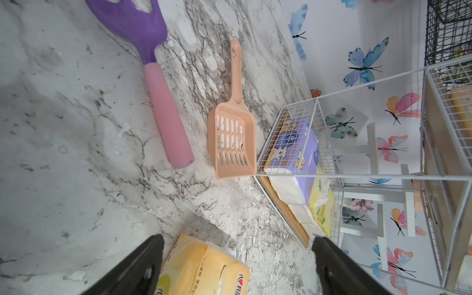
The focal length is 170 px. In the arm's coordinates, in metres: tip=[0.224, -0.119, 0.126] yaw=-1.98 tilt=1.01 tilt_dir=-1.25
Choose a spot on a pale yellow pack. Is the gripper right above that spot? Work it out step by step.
Pale yellow pack: pixel (320, 204)
Going straight down, the gripper lands at: (151, 213)
Offset right in the image ≈ 0.313 m
Offset up in the image ≈ -0.022 m (as if seen from straight overhead; perspective puts the point's pixel above the landing spot)
Image right, in the arm's axes = (cos(yaw), sin(yaw)) = (cos(-1.98), sin(-1.98)) = (-0.398, -0.917)
Image up, in the arm's axes = (-sin(yaw), cos(yaw)) = (0.917, -0.398)
Move = offset right * image right + offset up * image up = 0.313 * (-0.398, -0.917) + (-0.022) * (0.917, -0.398) = (-0.145, -0.278) m
Target = tip + move = (0.224, -0.119) + (-0.145, -0.278) = (0.079, -0.397) m
Distance to move = sqrt((-0.145)^2 + (-0.278)^2) = 0.314 m
Lined up (within 0.02 m)? 0.314 >= 0.02, so no
